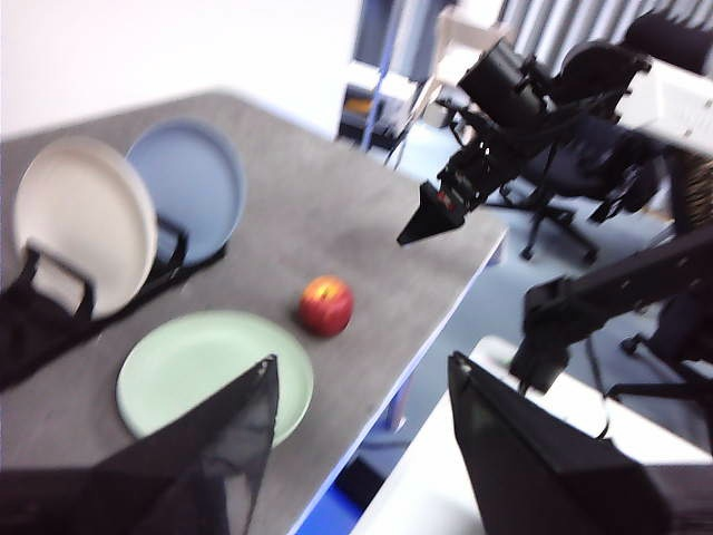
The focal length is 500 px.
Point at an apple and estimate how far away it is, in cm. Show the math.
Location: (325, 305)
Endpoints: (325, 275), (325, 337)
Apparent size = 337 − 275 = 62 px
True size ≈ 8.1 cm
Depth = focal length × true size / apparent size = 500 × 8.1 / 62 = 65.3 cm
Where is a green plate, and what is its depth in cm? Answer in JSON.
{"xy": [213, 373], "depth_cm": 58.1}
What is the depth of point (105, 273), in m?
0.59
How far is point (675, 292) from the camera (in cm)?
51.5
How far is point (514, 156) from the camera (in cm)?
51.9
